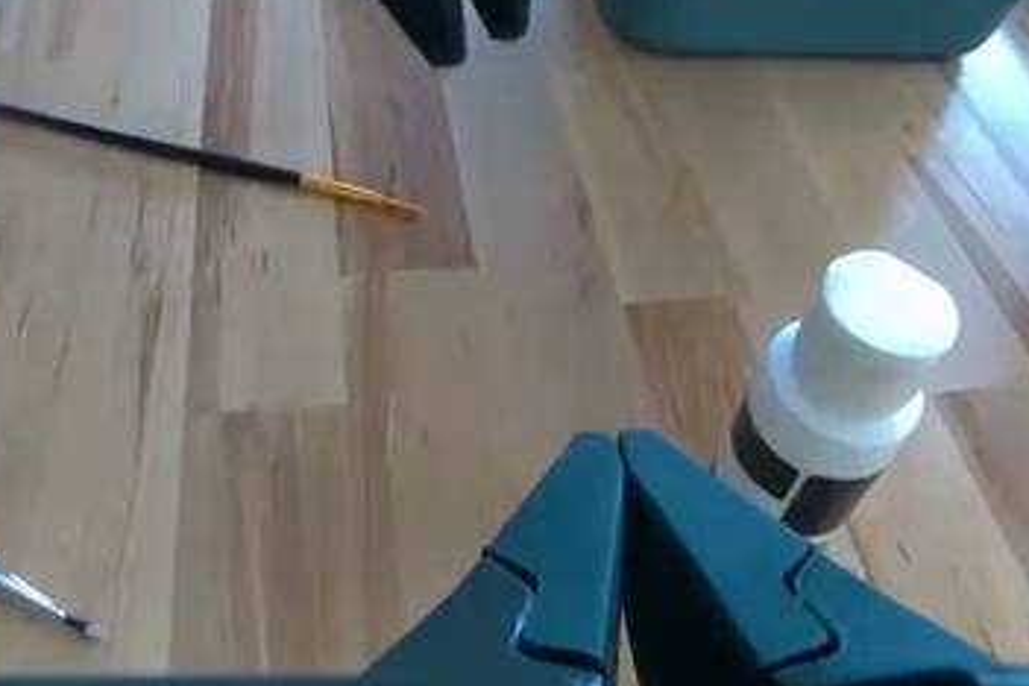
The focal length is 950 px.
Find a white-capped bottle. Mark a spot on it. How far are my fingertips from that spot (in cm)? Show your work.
Where the fingertips would meet: at (634, 463), depth ≈ 10.9 cm
White-capped bottle: at (831, 408), depth ≈ 18.9 cm
Forward = object depth − fingertip depth = 18.9 − 10.9 = 8.0 cm
Right of the fingertips ≈ 4.7 cm
Down from the fingertips ≈ 0.3 cm
Straight-line distance = √(forward² + right² + down²) = √(8.0² + 4.7² + 0.3²) = 9.3 cm
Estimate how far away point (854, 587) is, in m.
0.069
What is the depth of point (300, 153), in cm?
33.3
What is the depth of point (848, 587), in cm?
6.9
